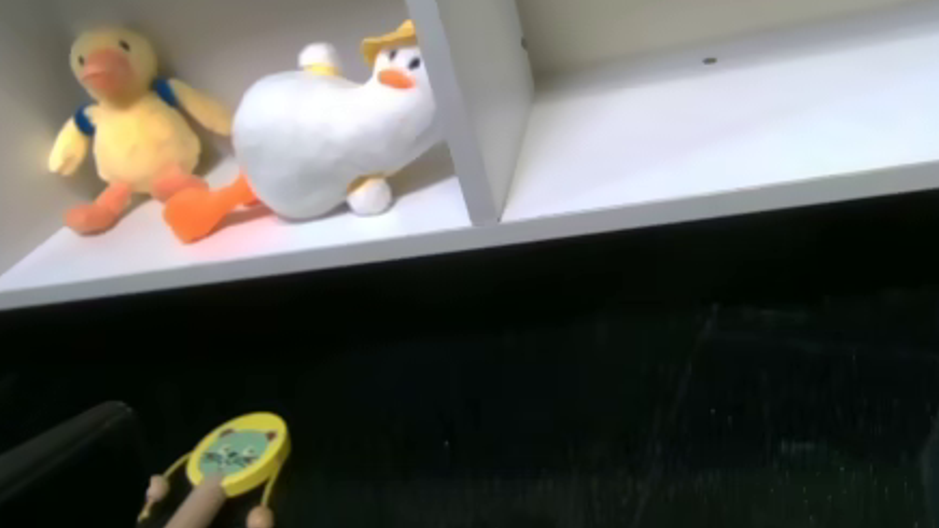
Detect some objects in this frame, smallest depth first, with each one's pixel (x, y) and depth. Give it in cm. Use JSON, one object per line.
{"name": "white plush duck", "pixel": [311, 141], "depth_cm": 34.6}
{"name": "yellow plush duck", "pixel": [136, 128], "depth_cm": 45.0}

